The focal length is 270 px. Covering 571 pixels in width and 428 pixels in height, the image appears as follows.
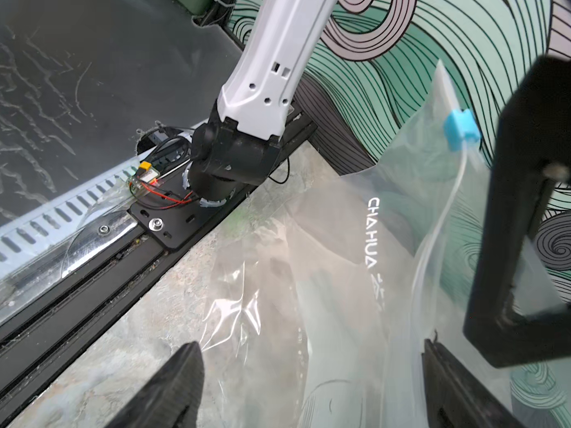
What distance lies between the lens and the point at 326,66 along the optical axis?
53.9 centimetres

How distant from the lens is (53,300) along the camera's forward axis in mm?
290

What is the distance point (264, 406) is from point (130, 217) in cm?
26.4

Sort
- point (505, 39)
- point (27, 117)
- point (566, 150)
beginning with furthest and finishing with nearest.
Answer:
point (505, 39) → point (27, 117) → point (566, 150)

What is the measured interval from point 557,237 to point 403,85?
1.353 ft

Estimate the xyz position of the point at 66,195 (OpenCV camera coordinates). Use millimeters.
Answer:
(-239, -21, 331)

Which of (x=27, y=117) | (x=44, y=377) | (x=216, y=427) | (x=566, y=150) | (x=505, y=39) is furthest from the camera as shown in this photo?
(x=505, y=39)

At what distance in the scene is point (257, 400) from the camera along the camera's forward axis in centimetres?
33.9

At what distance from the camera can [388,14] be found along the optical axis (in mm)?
440

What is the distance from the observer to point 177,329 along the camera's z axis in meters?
0.330

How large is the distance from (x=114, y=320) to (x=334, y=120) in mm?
500

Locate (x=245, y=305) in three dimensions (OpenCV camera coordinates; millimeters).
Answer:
(-51, 112, 378)

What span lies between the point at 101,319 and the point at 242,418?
18.0 centimetres

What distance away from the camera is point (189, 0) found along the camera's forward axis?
0.549 meters

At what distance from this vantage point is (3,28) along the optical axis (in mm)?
374

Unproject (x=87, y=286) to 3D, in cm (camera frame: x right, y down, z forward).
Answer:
(-20.2, 6.8, 31.1)

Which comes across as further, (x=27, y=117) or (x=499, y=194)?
(x=27, y=117)

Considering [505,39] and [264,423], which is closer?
[264,423]

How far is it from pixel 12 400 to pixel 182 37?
0.533 metres

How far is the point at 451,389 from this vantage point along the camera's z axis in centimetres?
6.7

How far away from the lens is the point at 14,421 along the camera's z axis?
0.250 meters

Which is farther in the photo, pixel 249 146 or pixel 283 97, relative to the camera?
pixel 249 146

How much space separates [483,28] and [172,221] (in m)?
0.529
